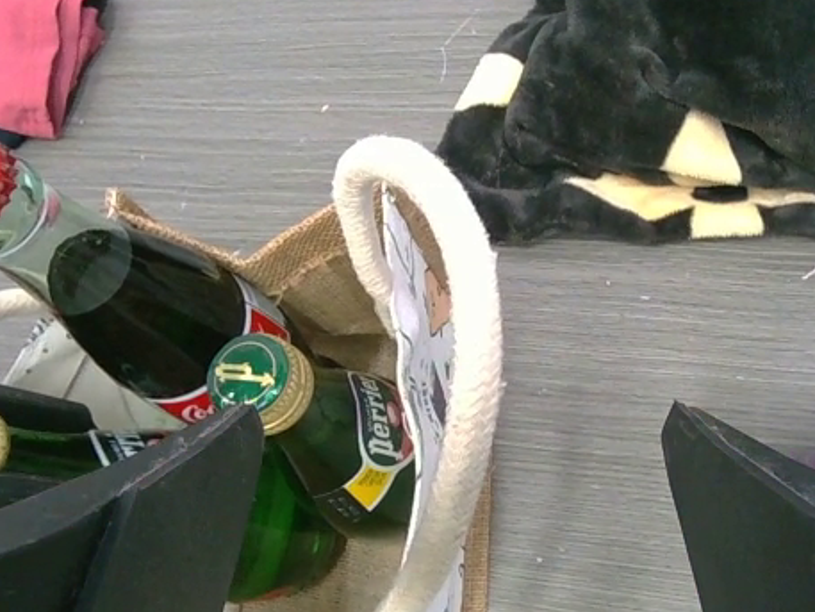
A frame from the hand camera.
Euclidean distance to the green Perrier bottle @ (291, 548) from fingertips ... 168 millimetres
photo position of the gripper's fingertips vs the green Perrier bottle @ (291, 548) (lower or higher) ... higher
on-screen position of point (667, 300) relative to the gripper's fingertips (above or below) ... above
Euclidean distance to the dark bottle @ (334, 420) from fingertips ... 90 millimetres
